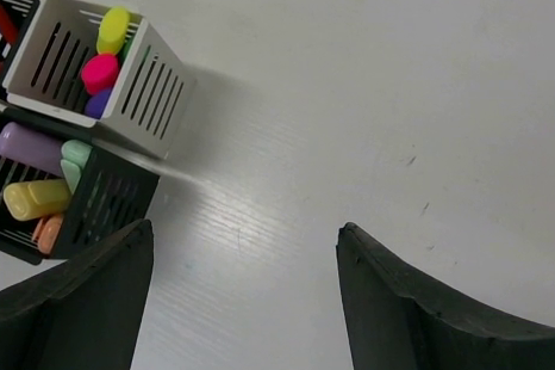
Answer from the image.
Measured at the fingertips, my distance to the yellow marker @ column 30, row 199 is 18.4 centimeters.
